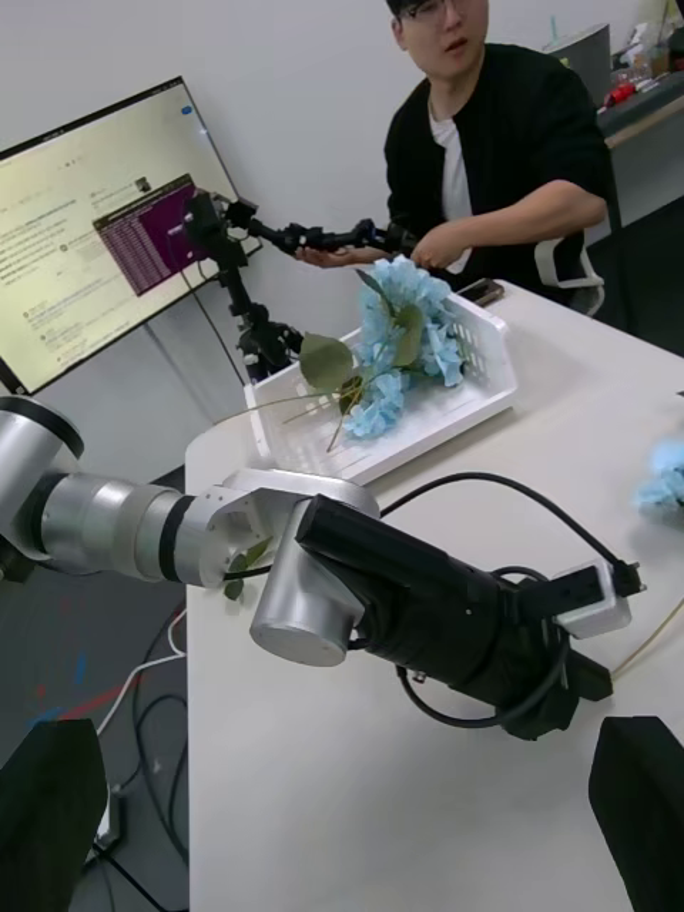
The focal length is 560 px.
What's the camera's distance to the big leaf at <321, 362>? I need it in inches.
It's about 36.6in away.

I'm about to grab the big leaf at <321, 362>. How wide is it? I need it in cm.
Around 9.0cm across.

